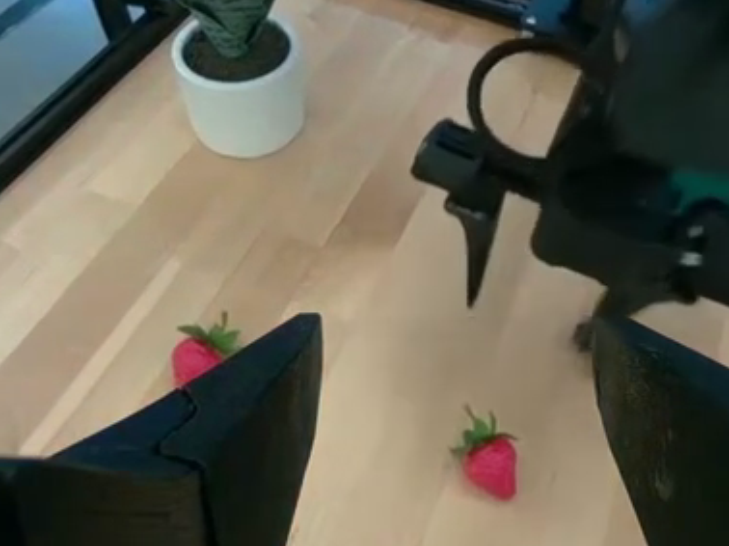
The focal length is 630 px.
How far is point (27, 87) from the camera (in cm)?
183.0
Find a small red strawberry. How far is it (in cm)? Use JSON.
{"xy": [488, 450], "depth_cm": 36.0}
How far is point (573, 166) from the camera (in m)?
0.284
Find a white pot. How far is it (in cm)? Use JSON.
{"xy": [247, 114], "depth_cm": 46.9}
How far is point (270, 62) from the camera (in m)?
0.475
